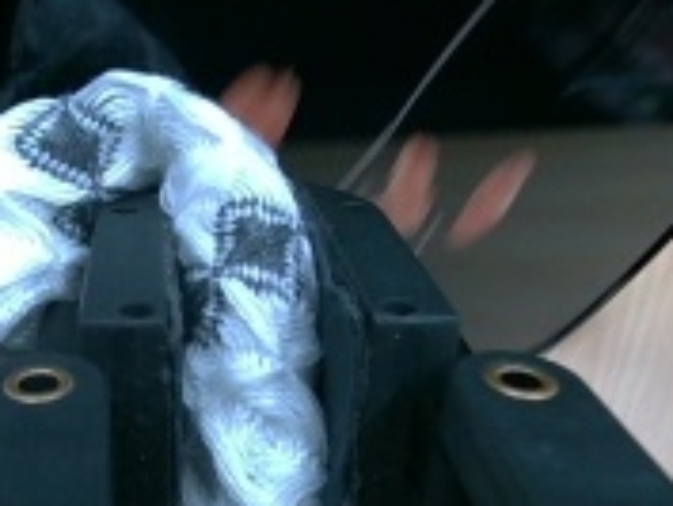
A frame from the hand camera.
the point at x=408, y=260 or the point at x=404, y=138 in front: point at x=408, y=260
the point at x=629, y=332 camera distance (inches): 10.3
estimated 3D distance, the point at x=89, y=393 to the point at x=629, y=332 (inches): 8.6
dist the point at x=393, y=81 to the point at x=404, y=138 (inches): 0.6
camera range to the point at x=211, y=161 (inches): 3.8
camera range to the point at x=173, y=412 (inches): 3.1
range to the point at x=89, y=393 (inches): 2.7
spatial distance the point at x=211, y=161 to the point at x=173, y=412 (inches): 1.2
